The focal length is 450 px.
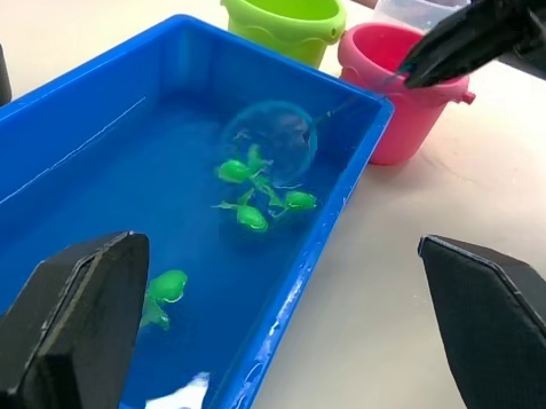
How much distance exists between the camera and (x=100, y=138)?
318 millimetres

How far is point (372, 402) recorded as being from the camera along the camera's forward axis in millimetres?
237

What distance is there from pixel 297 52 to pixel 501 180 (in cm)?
24.2

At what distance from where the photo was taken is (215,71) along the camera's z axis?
365 millimetres

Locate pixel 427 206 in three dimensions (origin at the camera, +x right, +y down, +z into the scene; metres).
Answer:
(0.129, 0.002, 0.375)

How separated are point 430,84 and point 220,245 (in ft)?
0.593

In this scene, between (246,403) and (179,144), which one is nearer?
(246,403)

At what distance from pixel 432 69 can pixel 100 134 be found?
23.3 cm

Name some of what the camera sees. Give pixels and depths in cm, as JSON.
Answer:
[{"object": "pink bucket", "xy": [402, 103], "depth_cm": 33.1}]

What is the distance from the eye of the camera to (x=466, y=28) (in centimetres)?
28.8

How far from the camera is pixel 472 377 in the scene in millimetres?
76

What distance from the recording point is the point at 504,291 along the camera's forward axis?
69 mm

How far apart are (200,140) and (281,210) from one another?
9.2 centimetres

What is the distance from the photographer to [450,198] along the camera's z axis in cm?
39.7

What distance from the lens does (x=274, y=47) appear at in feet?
1.209

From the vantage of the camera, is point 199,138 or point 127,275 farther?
point 199,138

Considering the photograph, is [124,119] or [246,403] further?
[124,119]

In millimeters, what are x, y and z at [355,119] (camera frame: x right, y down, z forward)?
(61, -63, 337)
